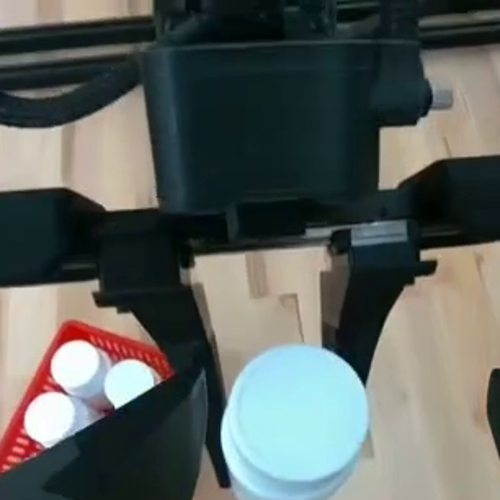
Can I get the width of the pale round cap at pixel x=299, y=392? Give it in cm. 3.3 cm
